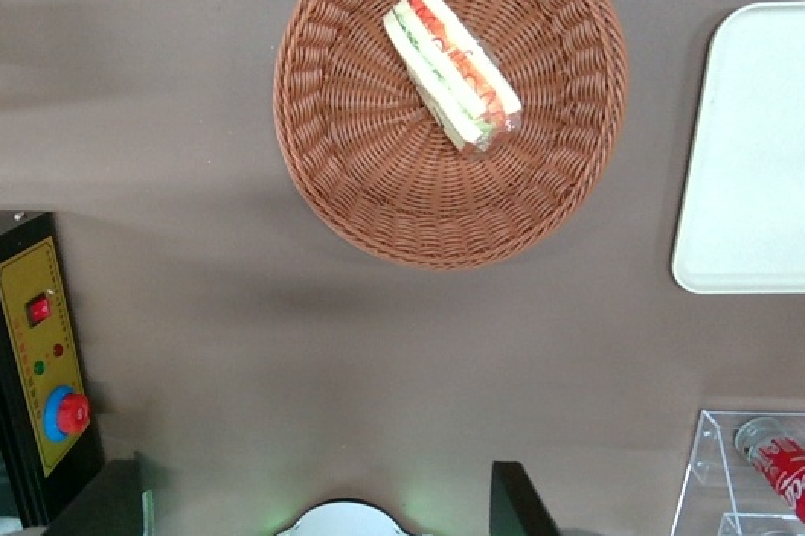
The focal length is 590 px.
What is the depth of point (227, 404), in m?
0.686
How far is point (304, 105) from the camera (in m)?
0.521
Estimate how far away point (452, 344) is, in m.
0.640
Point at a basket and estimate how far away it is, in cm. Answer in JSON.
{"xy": [372, 165], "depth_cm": 55.8}
